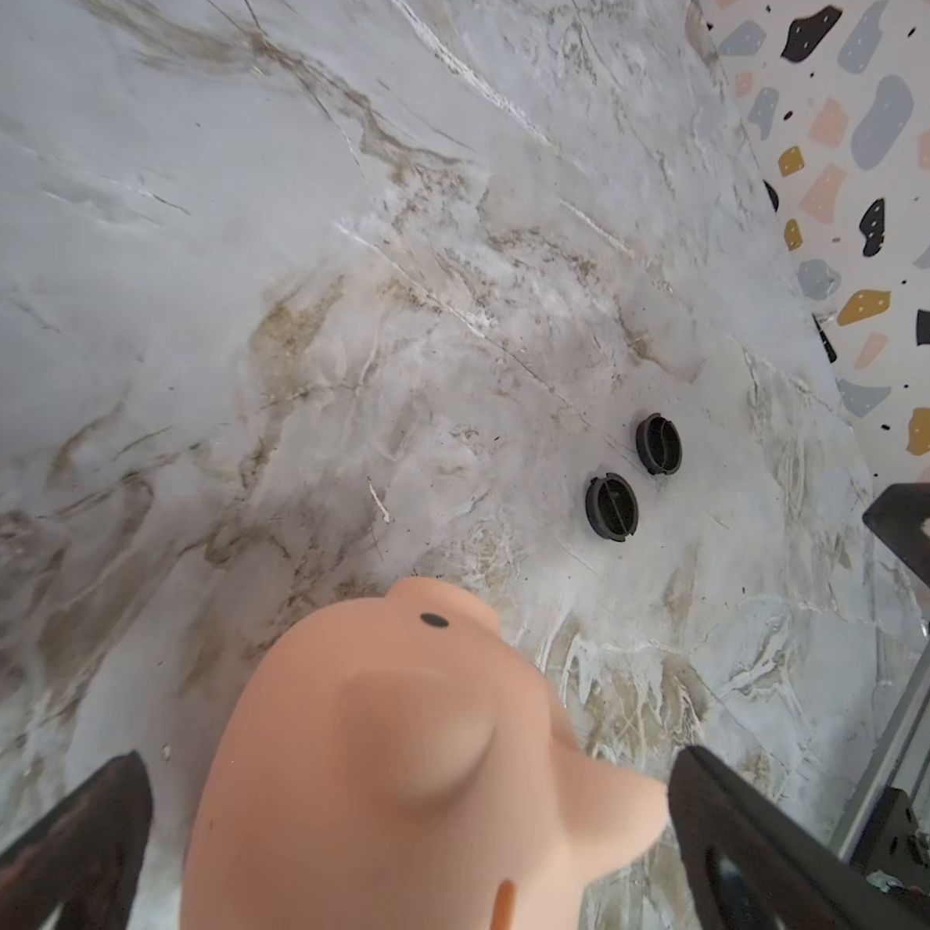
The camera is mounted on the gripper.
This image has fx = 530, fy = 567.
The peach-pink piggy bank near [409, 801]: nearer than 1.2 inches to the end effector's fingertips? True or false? true
